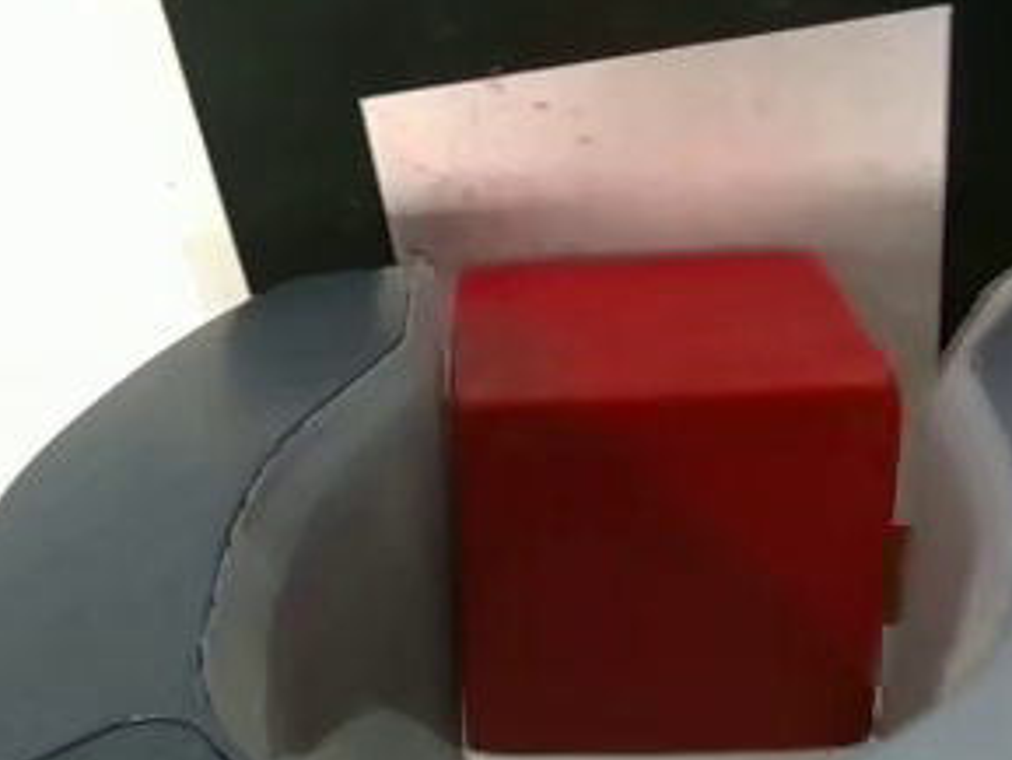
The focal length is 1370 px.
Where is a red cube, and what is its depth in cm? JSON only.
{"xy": [670, 425], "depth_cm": 12.0}
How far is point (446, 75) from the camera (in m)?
0.145
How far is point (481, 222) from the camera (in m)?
0.155
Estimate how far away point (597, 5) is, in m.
0.140
